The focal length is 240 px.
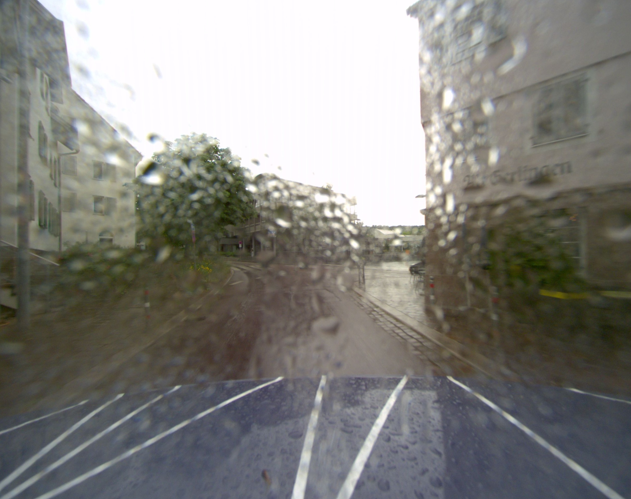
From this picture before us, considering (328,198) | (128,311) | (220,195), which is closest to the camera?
(128,311)

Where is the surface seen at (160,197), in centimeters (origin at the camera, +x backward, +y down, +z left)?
(-1507, -309, 928)

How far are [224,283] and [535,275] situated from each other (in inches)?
522

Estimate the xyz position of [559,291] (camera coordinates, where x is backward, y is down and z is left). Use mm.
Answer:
(-3606, 645, -3769)

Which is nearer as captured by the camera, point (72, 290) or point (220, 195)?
point (72, 290)

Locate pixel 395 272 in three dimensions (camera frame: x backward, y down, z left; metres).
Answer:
(-22.44, 2.18, -7.53)

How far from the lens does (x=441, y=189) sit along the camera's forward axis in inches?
249

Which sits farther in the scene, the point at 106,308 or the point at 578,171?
the point at 106,308

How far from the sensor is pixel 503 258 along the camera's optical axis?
15.4ft

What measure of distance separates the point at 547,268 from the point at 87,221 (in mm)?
29319

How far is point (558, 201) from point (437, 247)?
248 centimetres

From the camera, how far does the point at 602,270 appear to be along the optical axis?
14.4 ft

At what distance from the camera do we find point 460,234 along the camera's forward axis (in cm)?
595

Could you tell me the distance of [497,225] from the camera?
547 cm

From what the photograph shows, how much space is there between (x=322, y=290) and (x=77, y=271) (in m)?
8.39

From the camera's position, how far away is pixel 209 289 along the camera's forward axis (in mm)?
11067

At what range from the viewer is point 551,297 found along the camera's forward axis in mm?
3647

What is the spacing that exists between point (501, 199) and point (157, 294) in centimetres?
1176

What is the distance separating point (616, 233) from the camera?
14.1ft

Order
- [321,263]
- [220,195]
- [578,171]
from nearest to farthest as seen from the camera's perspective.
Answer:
[578,171], [220,195], [321,263]

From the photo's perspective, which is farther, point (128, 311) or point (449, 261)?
point (128, 311)

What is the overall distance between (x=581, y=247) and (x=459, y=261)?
7.28 feet

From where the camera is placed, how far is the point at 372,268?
28473 mm
